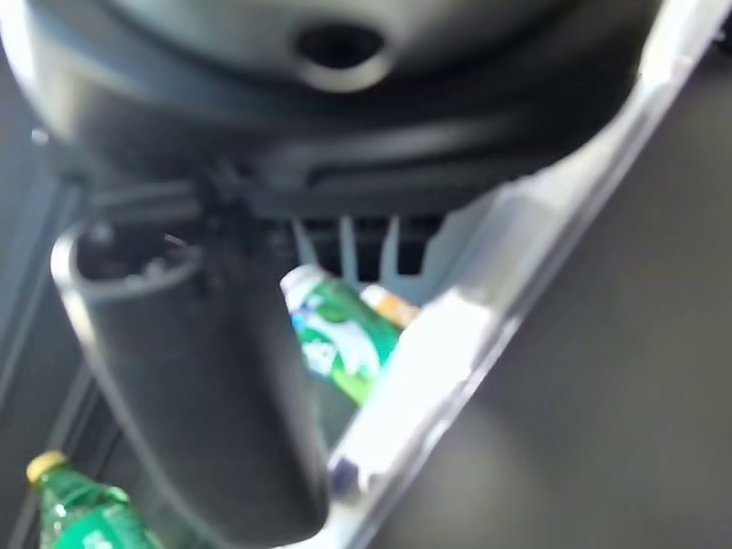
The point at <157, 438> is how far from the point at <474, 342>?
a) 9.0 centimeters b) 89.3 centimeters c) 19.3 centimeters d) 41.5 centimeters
a

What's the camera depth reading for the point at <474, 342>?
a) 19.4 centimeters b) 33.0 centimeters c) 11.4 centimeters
c

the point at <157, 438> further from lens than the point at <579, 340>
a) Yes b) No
b

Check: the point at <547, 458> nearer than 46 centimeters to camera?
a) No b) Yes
b

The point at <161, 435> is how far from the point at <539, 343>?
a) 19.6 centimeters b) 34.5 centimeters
a

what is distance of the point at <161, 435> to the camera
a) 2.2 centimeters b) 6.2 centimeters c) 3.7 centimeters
b

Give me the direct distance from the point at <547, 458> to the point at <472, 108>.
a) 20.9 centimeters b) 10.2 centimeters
a

